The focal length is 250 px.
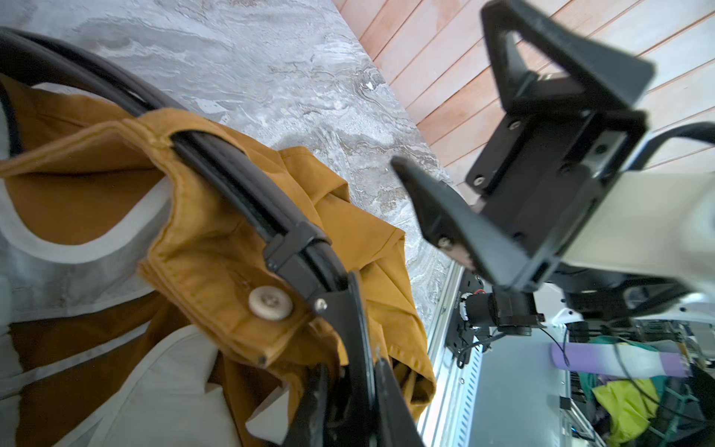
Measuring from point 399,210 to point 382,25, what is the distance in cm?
39.7

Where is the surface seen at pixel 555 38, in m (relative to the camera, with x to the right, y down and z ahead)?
(0.081, -0.070, 0.098)

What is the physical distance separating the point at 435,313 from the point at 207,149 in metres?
0.49

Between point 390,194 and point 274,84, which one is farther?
point 390,194

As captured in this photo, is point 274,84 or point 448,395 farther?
point 448,395

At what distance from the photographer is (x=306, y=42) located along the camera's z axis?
45.9cm

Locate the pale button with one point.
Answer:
(270, 303)

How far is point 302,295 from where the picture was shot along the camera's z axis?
78mm

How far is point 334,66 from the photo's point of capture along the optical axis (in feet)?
1.61

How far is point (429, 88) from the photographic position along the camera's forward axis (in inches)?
23.60

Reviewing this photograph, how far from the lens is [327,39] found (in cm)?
49.8

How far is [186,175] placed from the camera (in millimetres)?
80

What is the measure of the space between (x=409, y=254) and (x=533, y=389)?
501mm

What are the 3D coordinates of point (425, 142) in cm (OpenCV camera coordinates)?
(18.6, -20.2, 62.8)

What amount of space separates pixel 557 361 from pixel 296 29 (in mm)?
1053

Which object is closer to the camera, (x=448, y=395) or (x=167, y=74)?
(x=167, y=74)

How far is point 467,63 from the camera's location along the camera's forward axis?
21.17 inches

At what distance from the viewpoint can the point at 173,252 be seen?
0.08 metres
